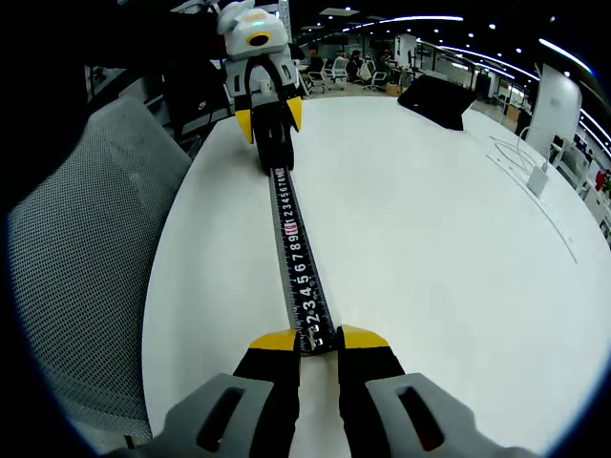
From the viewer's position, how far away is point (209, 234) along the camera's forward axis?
0.193m

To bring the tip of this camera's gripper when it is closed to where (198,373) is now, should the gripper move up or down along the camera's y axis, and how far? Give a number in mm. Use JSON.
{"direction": "down", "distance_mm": 41}

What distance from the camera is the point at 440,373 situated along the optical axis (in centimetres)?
9.4

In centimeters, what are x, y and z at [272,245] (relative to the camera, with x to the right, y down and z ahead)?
(-3.7, 1.0, 17.7)

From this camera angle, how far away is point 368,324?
12.6 cm

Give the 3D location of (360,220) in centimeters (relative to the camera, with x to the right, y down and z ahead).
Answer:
(4.4, -1.3, 18.8)

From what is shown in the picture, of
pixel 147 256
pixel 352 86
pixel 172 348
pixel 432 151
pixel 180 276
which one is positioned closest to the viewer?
pixel 172 348

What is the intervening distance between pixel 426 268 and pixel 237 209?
198 millimetres

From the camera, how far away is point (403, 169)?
0.243 meters

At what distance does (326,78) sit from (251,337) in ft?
15.797

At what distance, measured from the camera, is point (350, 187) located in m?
0.222

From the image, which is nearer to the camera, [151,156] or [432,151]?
[151,156]

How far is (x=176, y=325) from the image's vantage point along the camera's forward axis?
0.129 metres

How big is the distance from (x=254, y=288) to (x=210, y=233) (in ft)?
0.286

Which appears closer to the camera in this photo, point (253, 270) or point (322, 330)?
point (322, 330)

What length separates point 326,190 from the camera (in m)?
0.222

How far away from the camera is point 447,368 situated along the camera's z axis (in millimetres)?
95

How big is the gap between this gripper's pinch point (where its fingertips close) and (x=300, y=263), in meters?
0.050

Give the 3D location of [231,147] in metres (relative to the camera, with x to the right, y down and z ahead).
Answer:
(-0.157, -0.165, 0.337)

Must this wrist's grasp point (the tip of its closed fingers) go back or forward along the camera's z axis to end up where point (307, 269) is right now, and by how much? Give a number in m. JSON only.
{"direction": "forward", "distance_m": 0.023}

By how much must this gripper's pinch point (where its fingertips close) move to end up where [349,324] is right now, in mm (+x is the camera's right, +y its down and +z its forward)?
(20, 0, 2)

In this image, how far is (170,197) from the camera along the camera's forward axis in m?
0.262

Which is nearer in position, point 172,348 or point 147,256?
point 172,348

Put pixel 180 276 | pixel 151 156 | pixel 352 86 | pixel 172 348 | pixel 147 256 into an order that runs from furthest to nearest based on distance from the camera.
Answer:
pixel 352 86 → pixel 151 156 → pixel 147 256 → pixel 180 276 → pixel 172 348

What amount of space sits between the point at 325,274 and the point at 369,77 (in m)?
5.100

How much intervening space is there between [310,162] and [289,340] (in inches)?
9.13

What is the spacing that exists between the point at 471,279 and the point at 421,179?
0.467 ft
